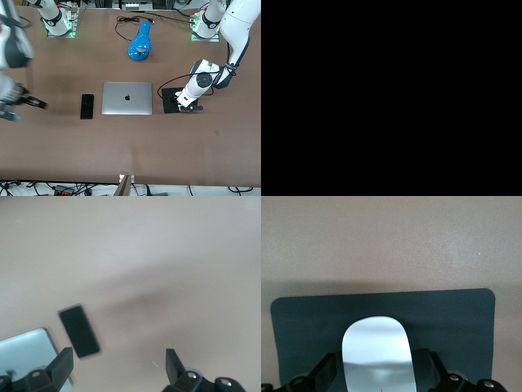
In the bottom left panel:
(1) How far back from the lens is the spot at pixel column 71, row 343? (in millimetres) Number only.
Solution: 472
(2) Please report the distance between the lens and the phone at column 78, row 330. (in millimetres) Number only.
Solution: 464
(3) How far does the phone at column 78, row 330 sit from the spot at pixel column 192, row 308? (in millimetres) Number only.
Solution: 337
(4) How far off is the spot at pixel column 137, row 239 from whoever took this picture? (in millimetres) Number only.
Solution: 415
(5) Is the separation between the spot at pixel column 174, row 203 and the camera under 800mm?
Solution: Yes
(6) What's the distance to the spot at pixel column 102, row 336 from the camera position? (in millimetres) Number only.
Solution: 469
